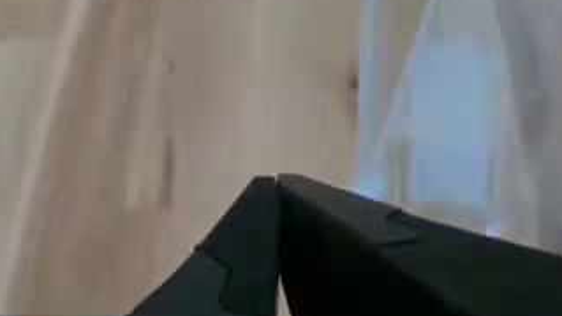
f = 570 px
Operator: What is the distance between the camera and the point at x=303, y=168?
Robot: Roughly 19.8 centimeters.
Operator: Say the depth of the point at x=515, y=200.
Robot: Roughly 18.3 centimeters.
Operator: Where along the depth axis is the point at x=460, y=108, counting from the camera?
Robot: Roughly 19.8 centimeters.
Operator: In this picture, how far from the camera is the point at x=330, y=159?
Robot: Roughly 19.8 centimeters.
